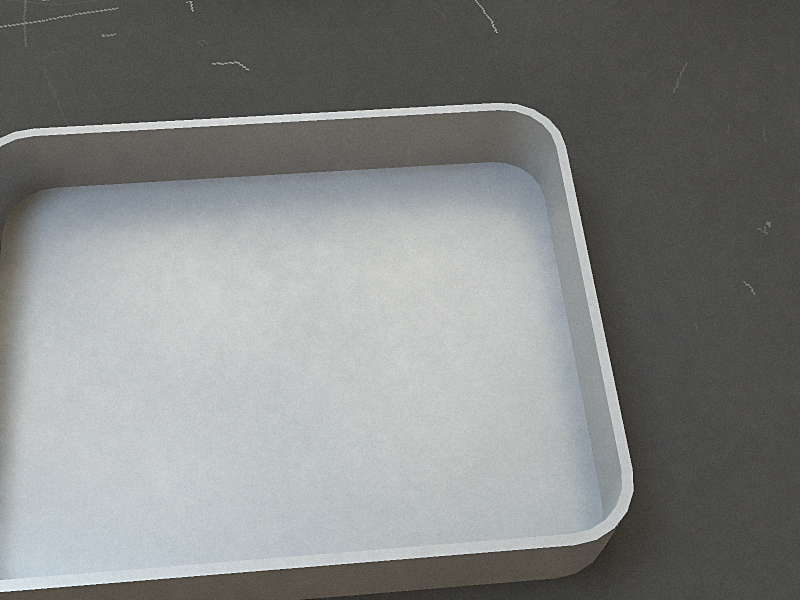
> Taking depth into account, what's the distance between point x=94, y=146 and point x=13, y=483? Use a full sentence.
The direct distance between point x=94, y=146 and point x=13, y=483 works out to 7.8 cm.
> How far does the camera sit from point x=730, y=142? Use a full sentence.
Looking through the camera, point x=730, y=142 is about 27.3 cm away.
> Estimate depth: point x=518, y=449. Use a full sentence.
The range from the camera to point x=518, y=449 is 22.7 cm.
